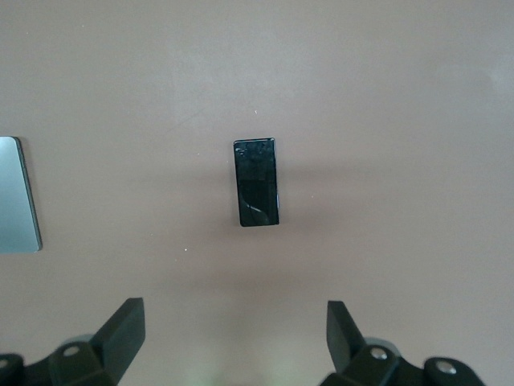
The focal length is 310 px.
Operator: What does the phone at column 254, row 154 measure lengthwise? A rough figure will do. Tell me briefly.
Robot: I make the phone at column 254, row 154 about 6 inches.
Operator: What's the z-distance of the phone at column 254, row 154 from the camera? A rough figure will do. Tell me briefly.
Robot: It's 22 inches away.
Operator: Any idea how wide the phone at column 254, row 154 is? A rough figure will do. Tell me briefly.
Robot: About 3 inches, judging by the image.
